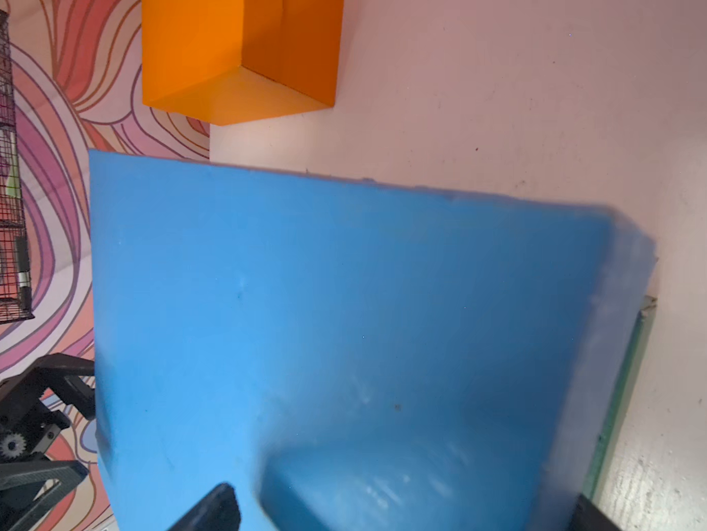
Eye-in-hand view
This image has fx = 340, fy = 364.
**Question:** In the gripper's frame, what's the up/down move from the current aim to the orange box at <239, 60>, in mm? No need to be exact.
**Answer:** Up by 138 millimetres.

**Question:** How big is the sideways gap from the hand to the orange box at <239, 60>, and which way, in mm? No need to be exact.
**Answer:** Left by 158 millimetres.

**Question:** What depth would a depth sensor at the camera report for the orange box at <239, 60>, in mm? No need to be exact.
**Answer:** 337 millimetres.

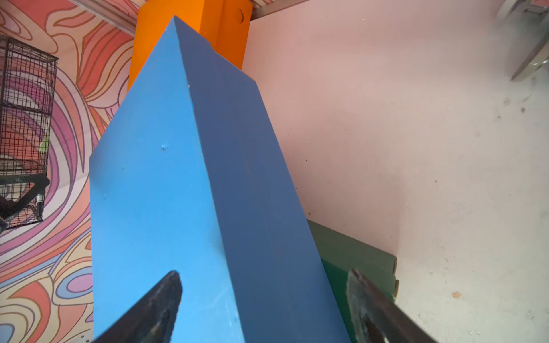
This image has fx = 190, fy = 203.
**Question:** In the gripper's frame, what's the up/down move from the current aim to the orange box at <218, 18>, in mm? No need to be exact.
**Answer:** Up by 169 millimetres.

**Question:** How big is the sideways gap from the hand to the orange box at <218, 18>, and which way, in mm? No need to be exact.
**Answer:** Left by 98 millimetres.

**Question:** What depth would a depth sensor at the camera report for the orange box at <218, 18>, in mm? No need to be exact.
**Answer:** 376 millimetres.

